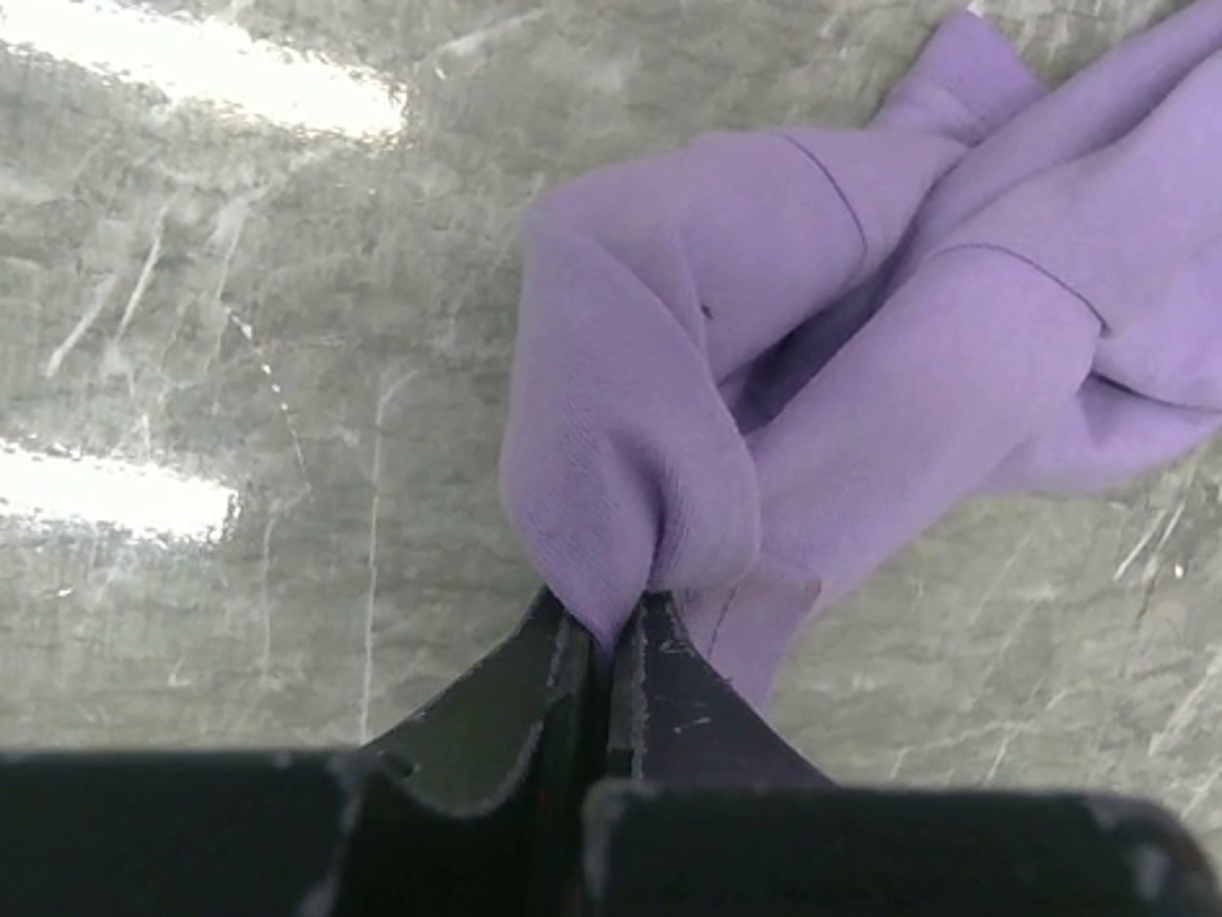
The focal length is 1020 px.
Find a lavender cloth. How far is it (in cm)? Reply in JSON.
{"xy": [803, 338], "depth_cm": 22.4}
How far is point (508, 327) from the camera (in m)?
0.228
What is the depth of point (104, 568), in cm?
21.6
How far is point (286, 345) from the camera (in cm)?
21.6
